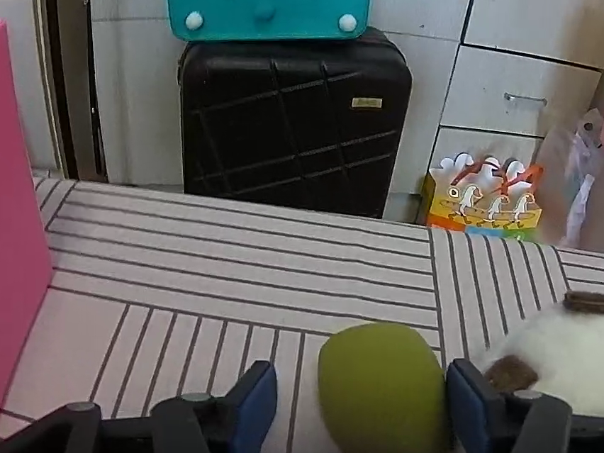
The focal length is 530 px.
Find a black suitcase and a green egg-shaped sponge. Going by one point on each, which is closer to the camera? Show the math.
Black suitcase: at (300, 125), depth ≈ 78.5 cm
Green egg-shaped sponge: at (378, 374), depth ≈ 14.7 cm
Comparison: 14.7 < 78.5
Answer: green egg-shaped sponge
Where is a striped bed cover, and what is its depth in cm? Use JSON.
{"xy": [169, 291], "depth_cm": 20.7}
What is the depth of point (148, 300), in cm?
20.2
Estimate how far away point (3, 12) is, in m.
0.861
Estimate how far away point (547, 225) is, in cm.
112.9
